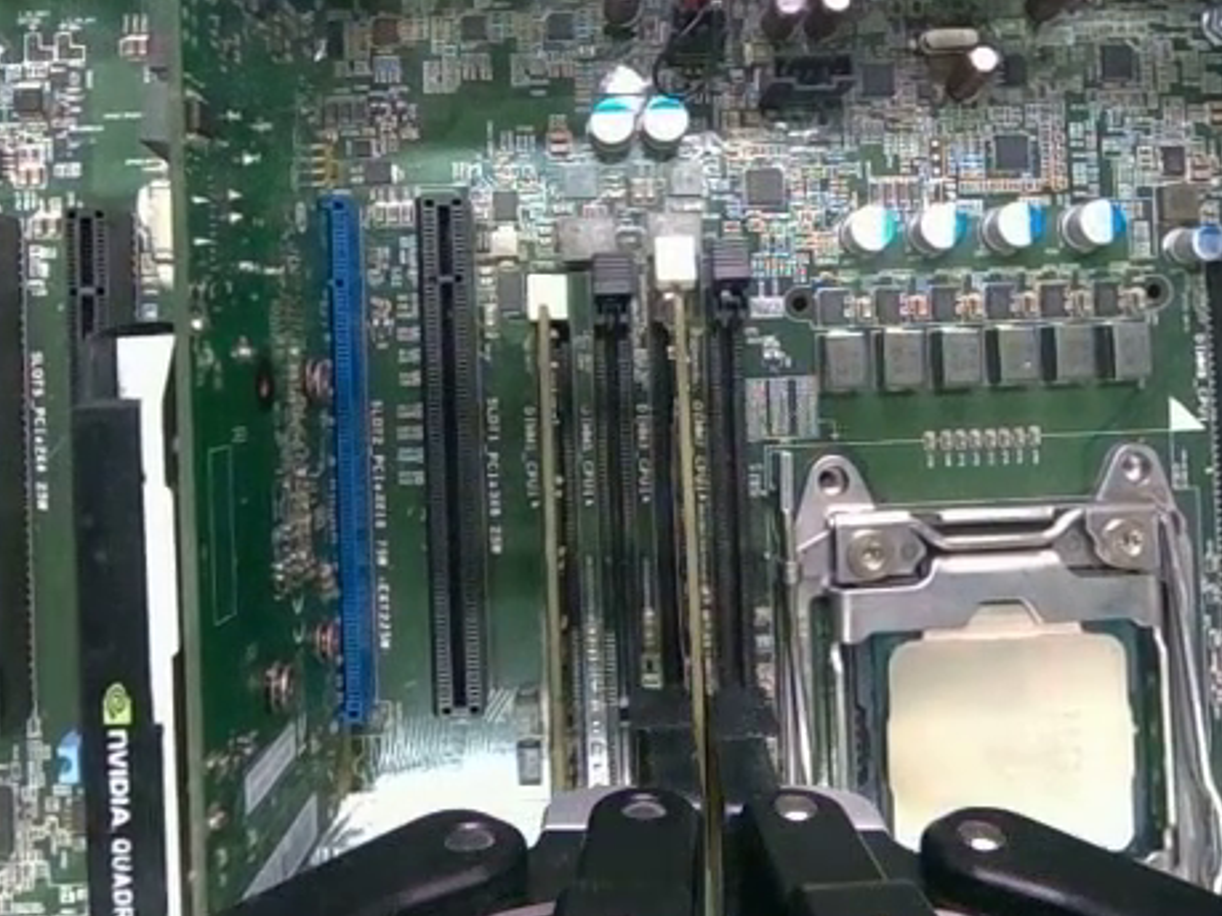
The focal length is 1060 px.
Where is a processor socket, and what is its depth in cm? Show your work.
Position in the image: (1010, 720)
Opposite edges: (780, 677), (1203, 666)
Apparent size = sqrt((1203 - 780)^2 + (677 - 666)^2) = 423 px
Real size: about 7.7 cm
Depth = focal length * real size / apparent size = 1060 * 7.7 / 423 = 19.3 cm
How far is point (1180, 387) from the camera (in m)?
0.193
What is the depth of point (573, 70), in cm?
19.3
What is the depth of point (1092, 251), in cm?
19.4
